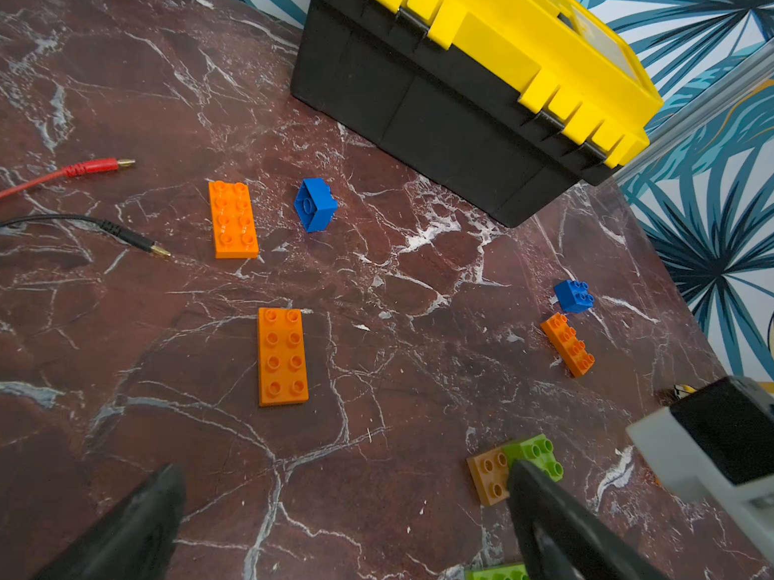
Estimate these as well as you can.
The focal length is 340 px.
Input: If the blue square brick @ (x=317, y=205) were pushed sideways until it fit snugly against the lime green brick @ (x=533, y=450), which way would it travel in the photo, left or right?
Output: right
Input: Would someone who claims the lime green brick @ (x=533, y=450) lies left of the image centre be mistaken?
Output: yes
